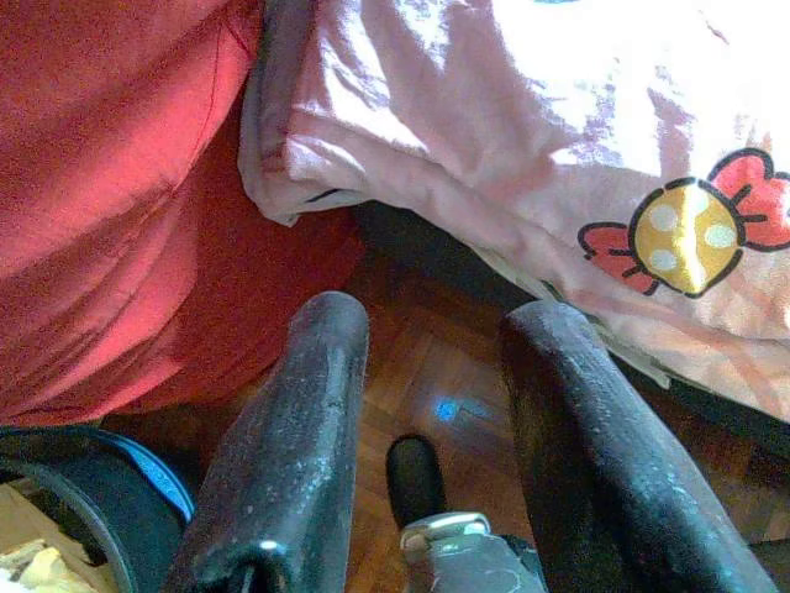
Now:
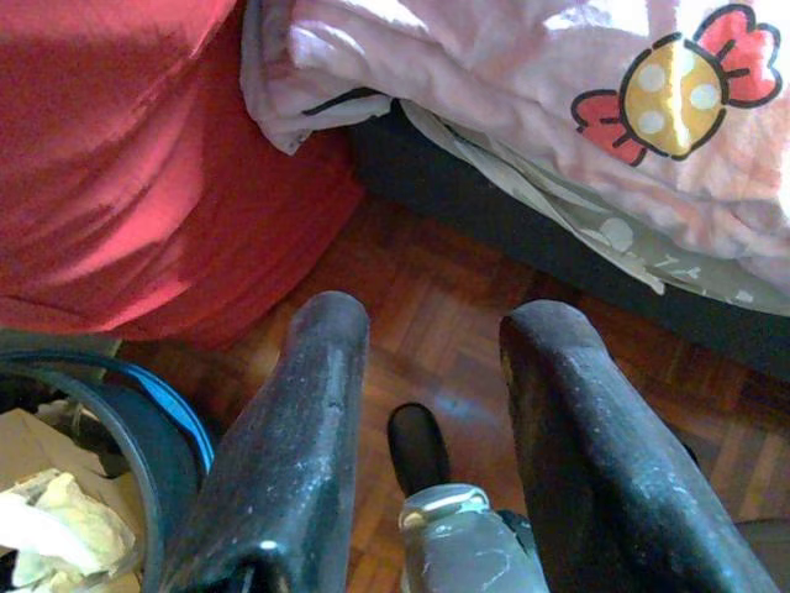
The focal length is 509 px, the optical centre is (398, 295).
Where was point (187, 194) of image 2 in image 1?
[178, 288]
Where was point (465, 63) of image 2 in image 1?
[468, 183]
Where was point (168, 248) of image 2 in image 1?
[160, 338]
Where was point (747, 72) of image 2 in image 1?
[764, 218]
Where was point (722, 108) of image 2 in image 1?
[739, 248]
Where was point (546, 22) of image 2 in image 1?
[552, 155]
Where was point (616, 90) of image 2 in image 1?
[626, 225]
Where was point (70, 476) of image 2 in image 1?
[56, 551]
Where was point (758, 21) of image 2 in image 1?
[776, 169]
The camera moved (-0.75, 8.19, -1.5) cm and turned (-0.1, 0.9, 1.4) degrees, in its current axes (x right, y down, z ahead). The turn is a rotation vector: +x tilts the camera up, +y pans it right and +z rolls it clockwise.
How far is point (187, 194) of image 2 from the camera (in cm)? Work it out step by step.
In image 1: (178, 288)
Lens distortion: small
With the camera's turn undone = (178, 288) rotated by (0.1, -0.9, -1.4) degrees = (168, 293)
Disparity in y = 293 - 194 = 99 px
Pixels from centre = 293 - 295 = -2 px
Depth = (focal length * move down - pixels from centre * move ahead) / disparity = (509 * 8.19 - (-2) * (-1.5)) / 99 = (4168.71 - 3) / 99 = 4165.71 / 99 = 42.1 cm
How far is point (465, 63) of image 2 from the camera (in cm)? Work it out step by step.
In image 1: (468, 183)
Lens distortion: small
With the camera's turn undone = (468, 183) rotated by (0.1, -0.9, -1.4) degrees = (457, 181)
Disparity in y = 181 - 63 = 118 px
Pixels from centre = 181 - 295 = -114 px
Depth = (focal length * move down - pixels from centre * move ahead) / disparity = (509 * 8.19 - (-114) * (-1.5)) / 118 = (4168.71 - 171) / 118 = 3997.71 / 118 = 33.9 cm
